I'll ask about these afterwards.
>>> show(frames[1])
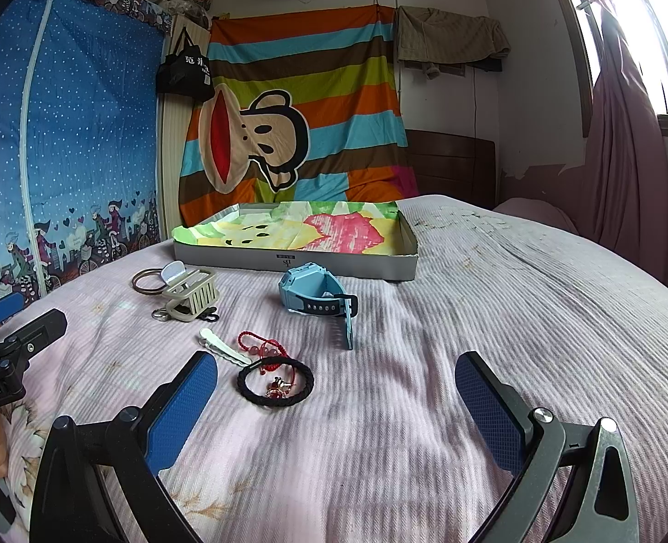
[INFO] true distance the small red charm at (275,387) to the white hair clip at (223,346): 6cm.
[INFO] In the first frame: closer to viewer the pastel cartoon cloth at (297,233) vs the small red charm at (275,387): The small red charm.
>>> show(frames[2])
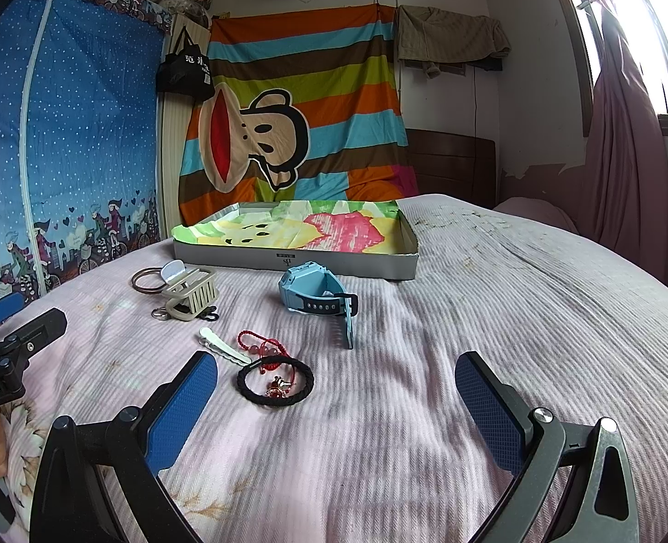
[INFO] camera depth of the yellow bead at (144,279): 30cm.
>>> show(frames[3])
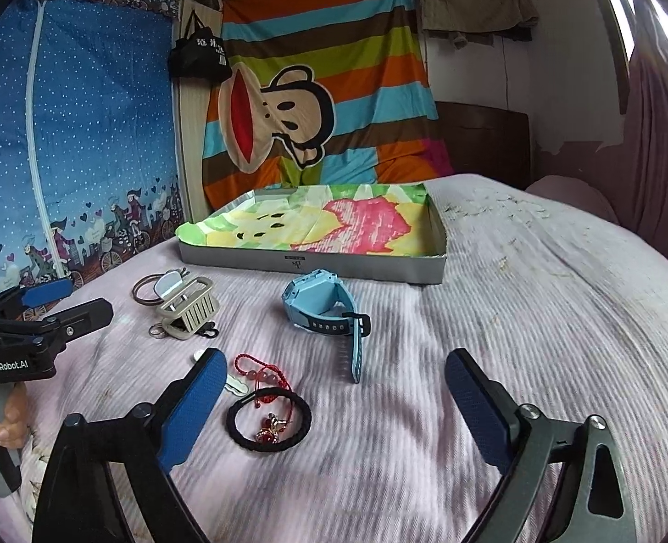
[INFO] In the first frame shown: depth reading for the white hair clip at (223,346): 23cm.
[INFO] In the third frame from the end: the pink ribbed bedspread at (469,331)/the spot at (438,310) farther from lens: The spot at (438,310).
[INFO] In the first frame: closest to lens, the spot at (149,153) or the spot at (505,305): The spot at (505,305).
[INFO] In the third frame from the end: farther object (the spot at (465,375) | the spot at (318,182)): The spot at (318,182).
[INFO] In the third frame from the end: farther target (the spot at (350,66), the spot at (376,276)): The spot at (350,66).
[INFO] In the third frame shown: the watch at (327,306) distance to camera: 27cm.
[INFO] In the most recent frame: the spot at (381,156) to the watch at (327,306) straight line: 126cm.
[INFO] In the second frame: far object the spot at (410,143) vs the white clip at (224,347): The spot at (410,143).
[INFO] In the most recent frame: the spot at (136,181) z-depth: 88cm.
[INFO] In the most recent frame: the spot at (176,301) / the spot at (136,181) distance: 98cm.
